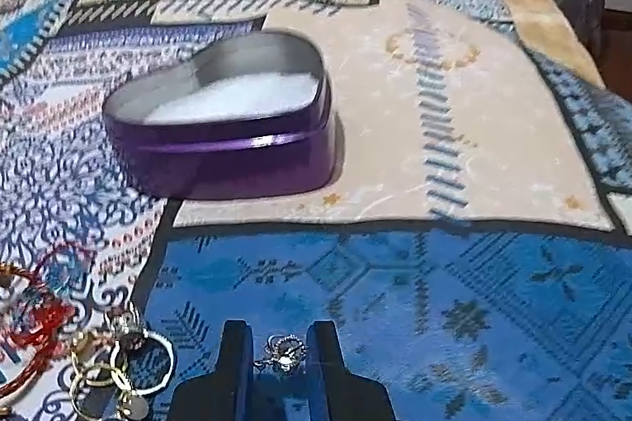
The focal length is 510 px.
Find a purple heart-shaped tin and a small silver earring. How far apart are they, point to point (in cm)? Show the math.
Purple heart-shaped tin: at (229, 130), depth ~ 17.8 cm
Small silver earring: at (285, 351), depth ~ 14.0 cm
Gap in the image plane ~ 7.0 cm
Depth gap = 17.8 - 14.0 = 3.8 cm
Straight-line distance = sqrt(gap in the image plane**2 + depth gap**2) = sqrt(7.0**2 + 3.8**2) = 8.0 cm
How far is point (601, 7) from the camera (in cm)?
111.1
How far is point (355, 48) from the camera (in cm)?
27.5
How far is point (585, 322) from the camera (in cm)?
12.6
